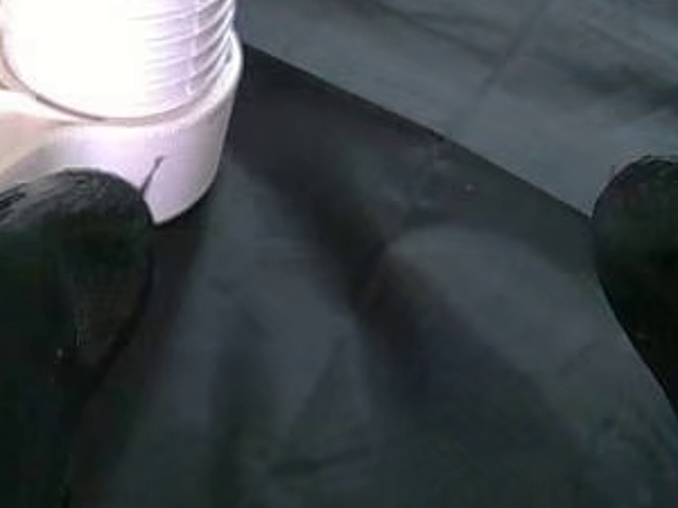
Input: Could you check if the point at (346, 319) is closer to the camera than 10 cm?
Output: No
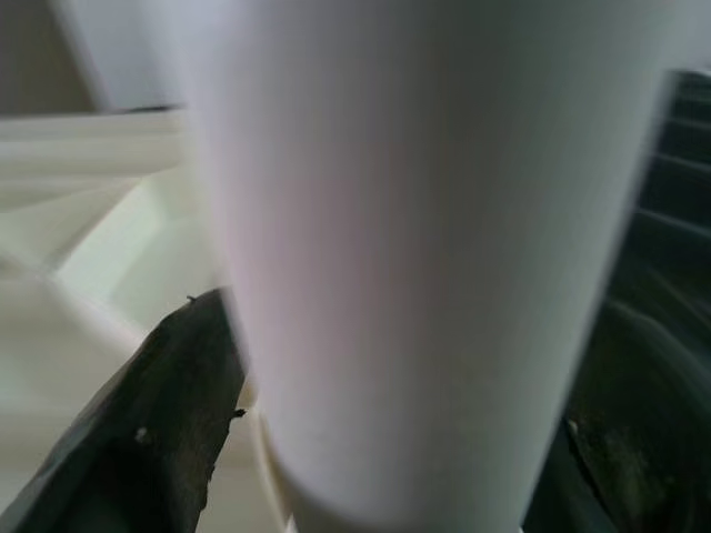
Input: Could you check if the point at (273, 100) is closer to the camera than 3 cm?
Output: No
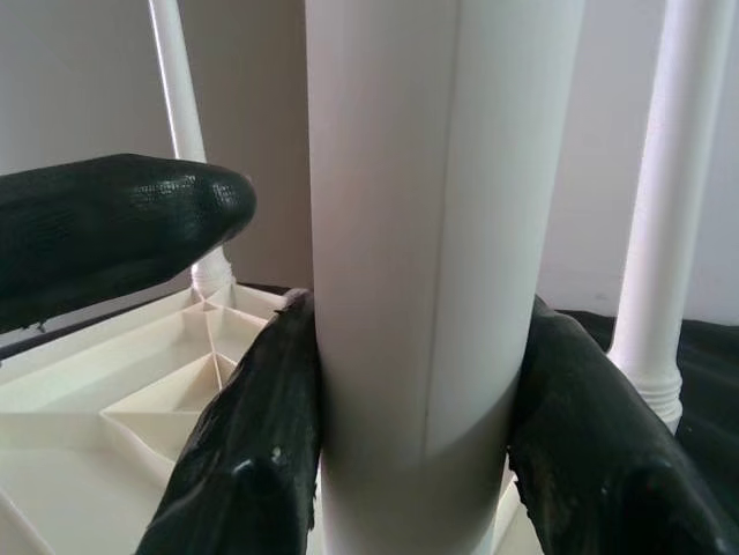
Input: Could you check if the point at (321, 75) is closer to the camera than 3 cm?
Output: No
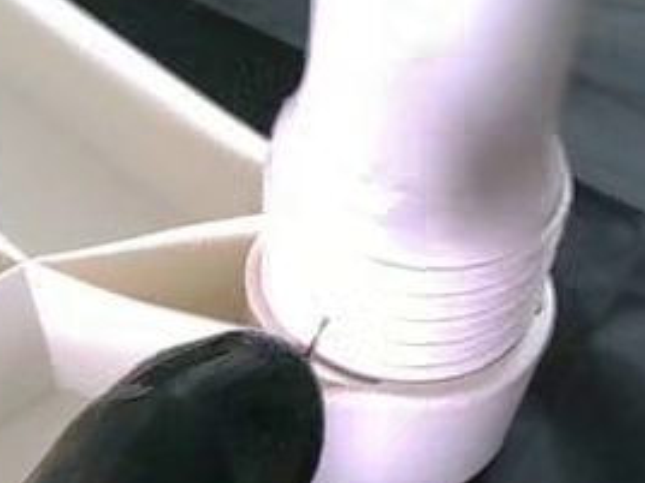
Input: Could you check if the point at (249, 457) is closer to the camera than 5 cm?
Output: No
